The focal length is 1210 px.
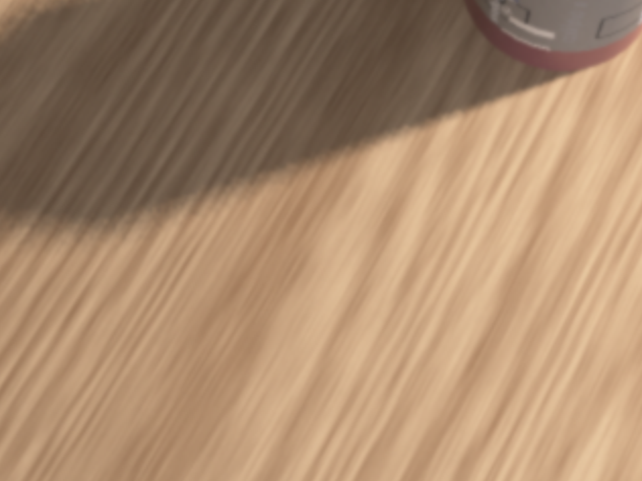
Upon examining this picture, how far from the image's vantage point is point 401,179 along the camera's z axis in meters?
0.37

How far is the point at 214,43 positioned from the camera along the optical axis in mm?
381

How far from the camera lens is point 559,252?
0.36m

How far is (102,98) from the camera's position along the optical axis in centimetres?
37.8

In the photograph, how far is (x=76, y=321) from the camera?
36.1cm

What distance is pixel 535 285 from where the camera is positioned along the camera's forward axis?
1.162 ft

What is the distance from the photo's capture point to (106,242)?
0.37 m

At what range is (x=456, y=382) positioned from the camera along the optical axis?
0.35 m

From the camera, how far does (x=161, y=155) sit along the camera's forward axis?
372 millimetres
